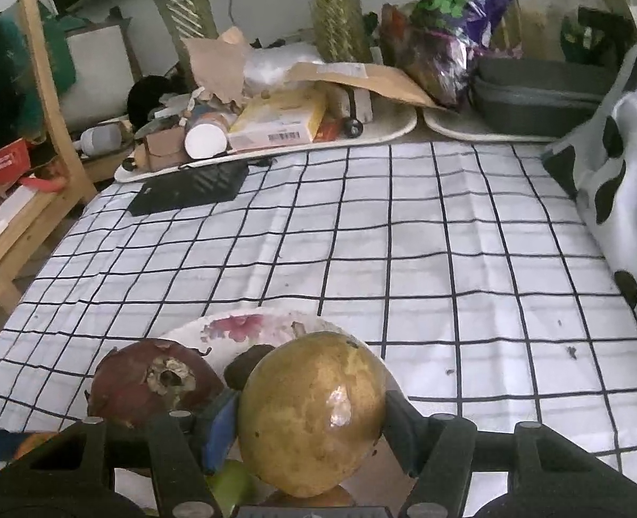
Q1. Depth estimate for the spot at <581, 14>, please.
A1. The camera is 373 millimetres from the spot at <581, 14>.

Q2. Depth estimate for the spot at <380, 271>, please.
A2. The camera is 296 millimetres from the spot at <380, 271>.

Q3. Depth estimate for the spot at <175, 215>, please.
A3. The camera is 426 millimetres from the spot at <175, 215>.

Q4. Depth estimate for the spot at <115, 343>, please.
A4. The camera is 296 millimetres from the spot at <115, 343>.

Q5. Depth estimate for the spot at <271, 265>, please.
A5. The camera is 327 millimetres from the spot at <271, 265>.

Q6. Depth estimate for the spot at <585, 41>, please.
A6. The camera is 402 millimetres from the spot at <585, 41>.

